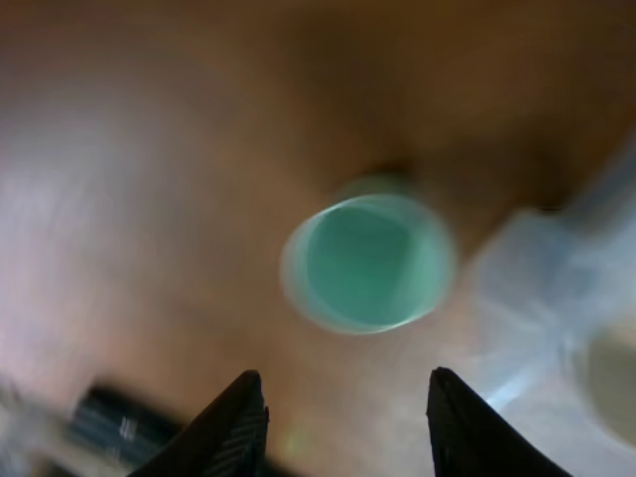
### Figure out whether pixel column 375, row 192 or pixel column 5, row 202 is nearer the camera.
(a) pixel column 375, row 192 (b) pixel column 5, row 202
a

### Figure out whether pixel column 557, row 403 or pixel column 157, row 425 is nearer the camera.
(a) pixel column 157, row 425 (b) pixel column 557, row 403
b

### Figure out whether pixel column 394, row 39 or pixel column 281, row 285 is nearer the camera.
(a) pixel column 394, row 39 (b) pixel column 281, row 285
a

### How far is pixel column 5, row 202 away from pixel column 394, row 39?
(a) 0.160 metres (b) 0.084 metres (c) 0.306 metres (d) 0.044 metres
c

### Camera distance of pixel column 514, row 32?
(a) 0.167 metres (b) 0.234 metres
b

